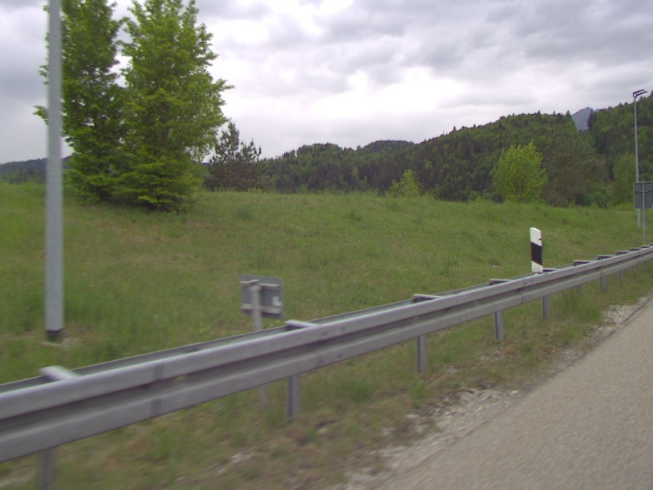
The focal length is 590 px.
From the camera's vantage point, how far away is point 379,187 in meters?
28.6

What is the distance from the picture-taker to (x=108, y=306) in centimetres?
730

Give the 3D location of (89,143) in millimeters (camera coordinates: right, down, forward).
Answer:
(-5951, -2454, 14179)

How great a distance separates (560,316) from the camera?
9226mm

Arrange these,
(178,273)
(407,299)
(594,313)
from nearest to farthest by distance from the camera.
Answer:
(594,313) → (178,273) → (407,299)

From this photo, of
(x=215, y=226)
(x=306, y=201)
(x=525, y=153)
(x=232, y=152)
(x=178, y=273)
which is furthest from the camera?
(x=525, y=153)

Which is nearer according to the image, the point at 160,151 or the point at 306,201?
the point at 160,151

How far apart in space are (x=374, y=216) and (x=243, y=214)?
574 cm

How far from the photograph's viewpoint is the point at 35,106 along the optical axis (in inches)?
560

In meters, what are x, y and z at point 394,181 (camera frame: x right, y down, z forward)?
(3.92, -3.60, 34.56)

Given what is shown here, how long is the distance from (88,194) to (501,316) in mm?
10025

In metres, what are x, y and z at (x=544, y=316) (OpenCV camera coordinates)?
(3.28, 1.03, 9.32)

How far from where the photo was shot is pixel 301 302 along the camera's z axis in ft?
31.2

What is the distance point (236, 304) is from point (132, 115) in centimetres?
875

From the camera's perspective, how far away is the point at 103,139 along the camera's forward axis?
1454 cm

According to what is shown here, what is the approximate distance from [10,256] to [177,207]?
6.20 metres

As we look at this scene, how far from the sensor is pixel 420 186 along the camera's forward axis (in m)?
35.3

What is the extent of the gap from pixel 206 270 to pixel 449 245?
31.5 ft

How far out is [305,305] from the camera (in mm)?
9353

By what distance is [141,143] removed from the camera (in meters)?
14.8

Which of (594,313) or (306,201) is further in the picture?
(306,201)

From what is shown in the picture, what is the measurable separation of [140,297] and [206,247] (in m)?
4.72

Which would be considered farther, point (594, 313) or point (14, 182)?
point (14, 182)
